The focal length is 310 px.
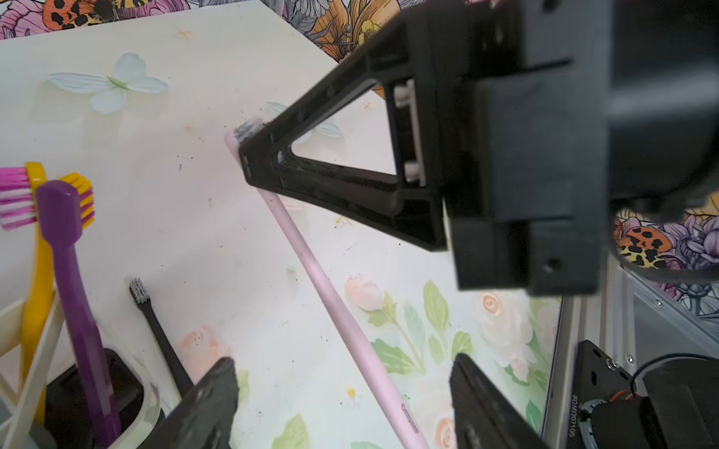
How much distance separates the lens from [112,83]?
1.194ft

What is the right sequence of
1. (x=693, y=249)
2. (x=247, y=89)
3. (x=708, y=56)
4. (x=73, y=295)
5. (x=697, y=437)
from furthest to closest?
(x=693, y=249), (x=247, y=89), (x=697, y=437), (x=73, y=295), (x=708, y=56)

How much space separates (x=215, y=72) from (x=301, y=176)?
42.4 centimetres

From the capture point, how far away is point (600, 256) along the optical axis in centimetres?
6.6

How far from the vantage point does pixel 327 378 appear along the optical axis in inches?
11.31

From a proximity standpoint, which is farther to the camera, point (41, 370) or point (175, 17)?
point (175, 17)

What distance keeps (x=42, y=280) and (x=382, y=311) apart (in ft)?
0.883

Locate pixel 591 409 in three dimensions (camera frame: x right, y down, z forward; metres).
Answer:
(0.235, 0.174, 0.345)

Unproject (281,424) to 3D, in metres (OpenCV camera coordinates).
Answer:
(-0.062, 0.146, 0.257)

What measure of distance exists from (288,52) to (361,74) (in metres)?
0.517

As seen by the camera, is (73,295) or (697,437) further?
(697,437)

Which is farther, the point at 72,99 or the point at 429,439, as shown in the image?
the point at 72,99

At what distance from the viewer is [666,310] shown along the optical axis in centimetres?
51.9

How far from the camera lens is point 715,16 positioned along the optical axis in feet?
0.223

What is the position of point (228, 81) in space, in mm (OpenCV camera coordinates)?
(-193, -198, 440)

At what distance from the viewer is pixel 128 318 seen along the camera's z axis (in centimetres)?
25.4

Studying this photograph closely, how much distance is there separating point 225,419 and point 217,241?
259mm

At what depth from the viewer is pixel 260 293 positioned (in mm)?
302

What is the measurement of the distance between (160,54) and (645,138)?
0.532m

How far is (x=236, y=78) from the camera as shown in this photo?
1.469 ft

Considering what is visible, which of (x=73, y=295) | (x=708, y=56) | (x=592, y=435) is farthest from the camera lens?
(x=592, y=435)

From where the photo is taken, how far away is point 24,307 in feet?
0.472
